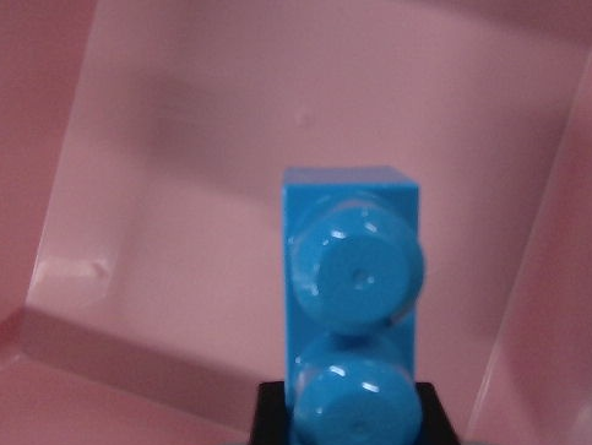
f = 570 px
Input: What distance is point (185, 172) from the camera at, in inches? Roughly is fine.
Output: About 11 inches
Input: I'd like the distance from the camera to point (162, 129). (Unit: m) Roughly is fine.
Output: About 0.27 metres
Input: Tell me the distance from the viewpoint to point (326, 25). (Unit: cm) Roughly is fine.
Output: About 25 centimetres
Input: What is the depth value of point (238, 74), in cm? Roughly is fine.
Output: About 26 centimetres
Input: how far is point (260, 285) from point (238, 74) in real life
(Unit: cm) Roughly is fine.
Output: About 10 centimetres
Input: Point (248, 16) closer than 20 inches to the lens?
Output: Yes
